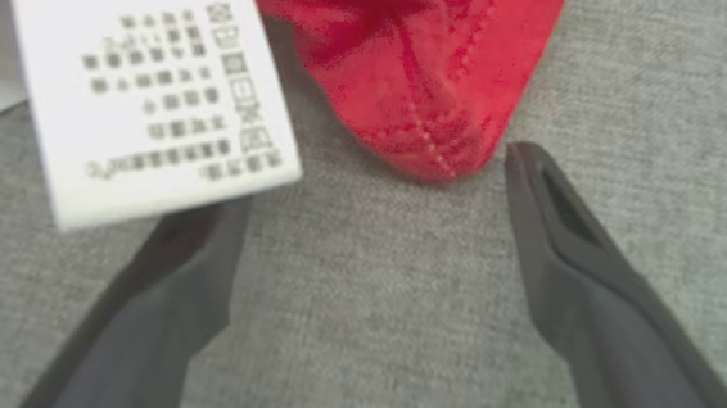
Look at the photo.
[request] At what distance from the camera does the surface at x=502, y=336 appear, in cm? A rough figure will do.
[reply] roughly 10 centimetres
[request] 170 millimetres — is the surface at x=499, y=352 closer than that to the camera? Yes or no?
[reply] yes
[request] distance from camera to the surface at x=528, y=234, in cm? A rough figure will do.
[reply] roughly 9 centimetres
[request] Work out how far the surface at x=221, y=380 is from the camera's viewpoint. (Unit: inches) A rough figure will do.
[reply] roughly 4 inches
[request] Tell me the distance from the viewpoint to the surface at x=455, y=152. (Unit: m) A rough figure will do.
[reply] roughly 0.10 metres
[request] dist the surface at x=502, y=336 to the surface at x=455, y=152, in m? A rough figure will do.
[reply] roughly 0.03 metres
